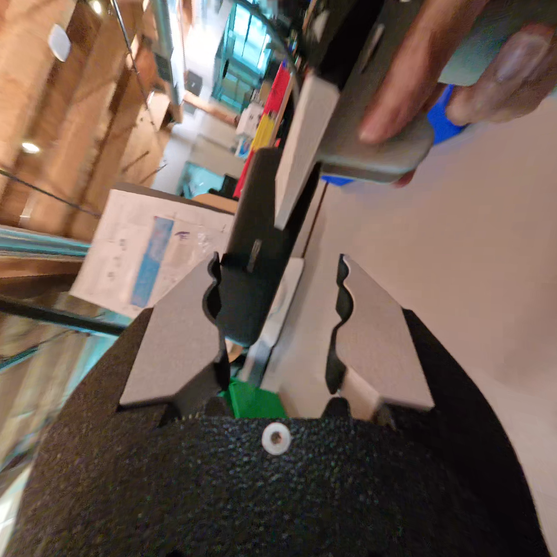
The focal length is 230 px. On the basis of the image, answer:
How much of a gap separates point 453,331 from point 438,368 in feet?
0.569

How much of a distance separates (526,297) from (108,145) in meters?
6.333

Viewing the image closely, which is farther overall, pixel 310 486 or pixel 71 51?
pixel 71 51

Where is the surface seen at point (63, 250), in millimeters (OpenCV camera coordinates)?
(-2943, -379, 3193)

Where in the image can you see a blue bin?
(440,117)

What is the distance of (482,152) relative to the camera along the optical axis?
0.234m

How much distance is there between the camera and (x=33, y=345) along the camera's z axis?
14.687 feet

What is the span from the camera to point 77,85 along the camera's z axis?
3483 millimetres

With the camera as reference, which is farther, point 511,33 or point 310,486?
point 511,33

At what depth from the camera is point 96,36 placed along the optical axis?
3.516 metres

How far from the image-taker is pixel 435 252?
0.810 ft

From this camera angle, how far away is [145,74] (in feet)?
15.928

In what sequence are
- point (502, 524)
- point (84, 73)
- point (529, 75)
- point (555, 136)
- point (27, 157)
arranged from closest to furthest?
point (502, 524) → point (529, 75) → point (555, 136) → point (27, 157) → point (84, 73)

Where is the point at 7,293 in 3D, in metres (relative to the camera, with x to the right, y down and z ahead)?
(-3.108, 0.168, 2.685)

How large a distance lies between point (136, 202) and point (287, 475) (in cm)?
66.7

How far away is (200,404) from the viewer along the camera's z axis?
0.068 meters

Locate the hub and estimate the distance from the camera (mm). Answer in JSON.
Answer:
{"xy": [253, 271], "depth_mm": 143}

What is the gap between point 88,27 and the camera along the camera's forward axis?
10.876ft

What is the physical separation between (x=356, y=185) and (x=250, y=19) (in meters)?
7.039
